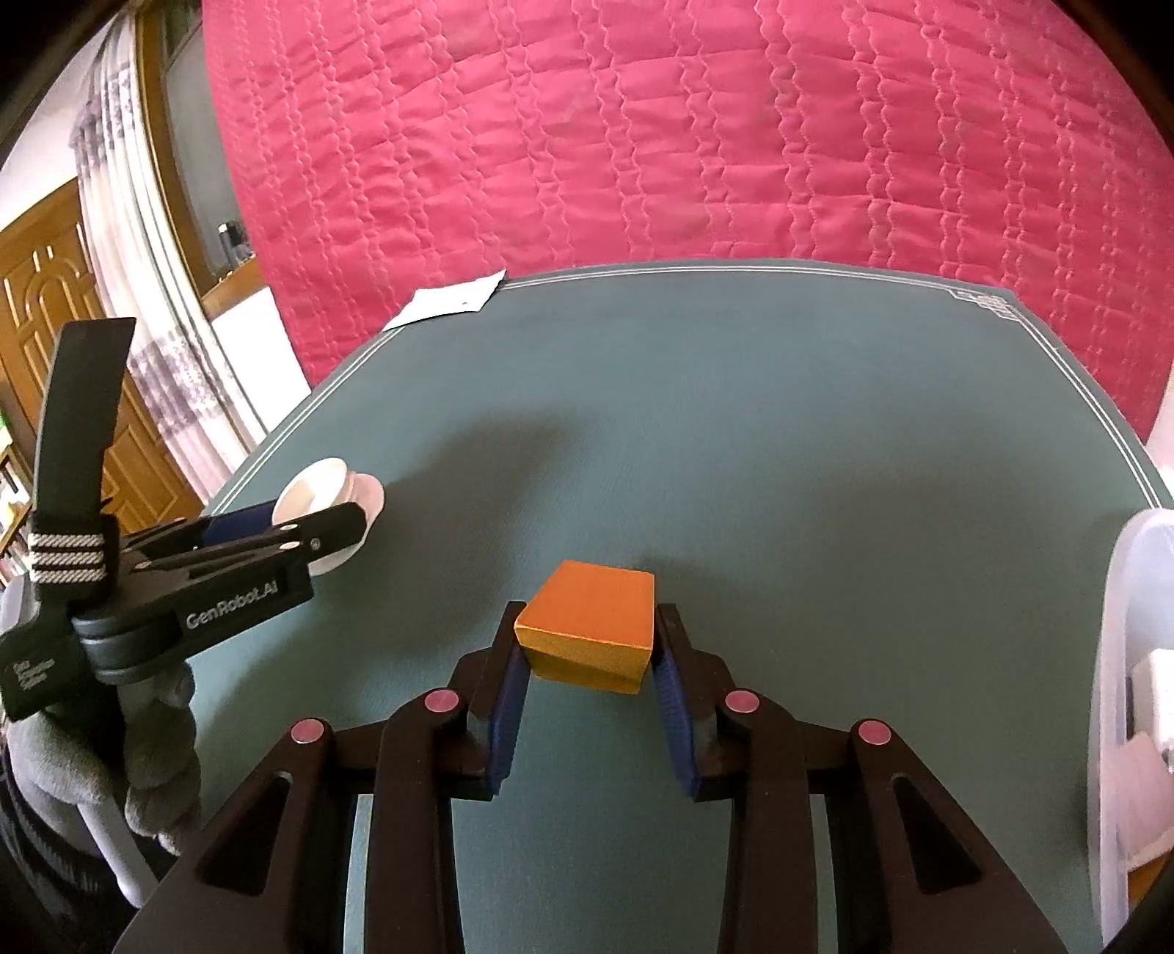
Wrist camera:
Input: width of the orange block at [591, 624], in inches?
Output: 1.3 inches
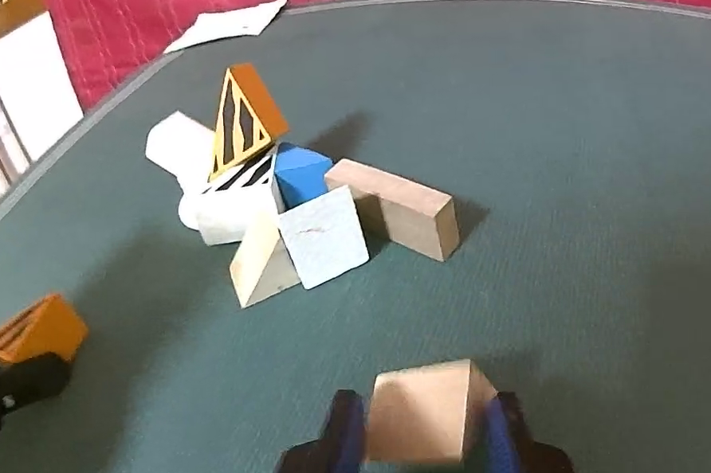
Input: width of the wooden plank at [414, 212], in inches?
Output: 0.9 inches
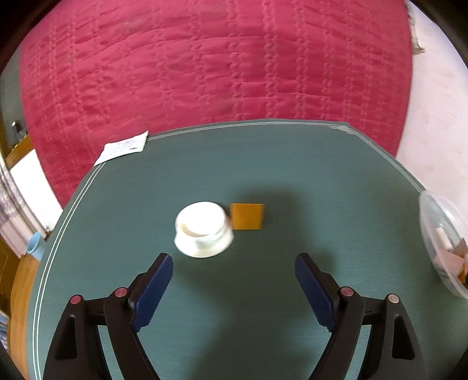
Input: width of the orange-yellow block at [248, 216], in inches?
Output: 1.3 inches
